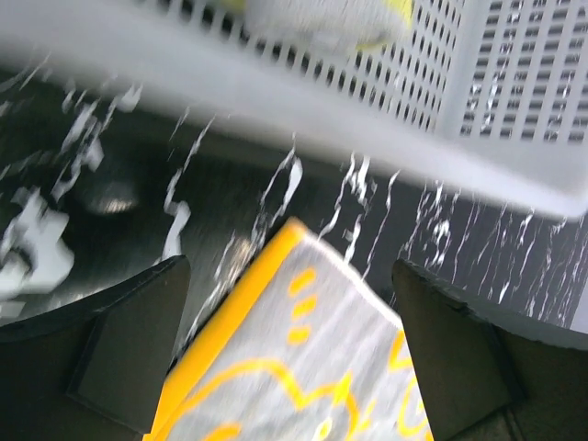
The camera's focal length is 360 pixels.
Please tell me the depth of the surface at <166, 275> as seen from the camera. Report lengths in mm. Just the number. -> 124
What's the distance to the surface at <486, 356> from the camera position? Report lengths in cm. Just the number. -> 8.0
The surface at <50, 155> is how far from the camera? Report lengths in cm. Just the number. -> 13.9
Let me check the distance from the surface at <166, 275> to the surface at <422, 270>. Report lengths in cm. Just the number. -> 9.1
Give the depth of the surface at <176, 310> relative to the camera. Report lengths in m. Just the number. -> 0.135
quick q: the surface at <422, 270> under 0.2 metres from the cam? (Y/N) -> Y
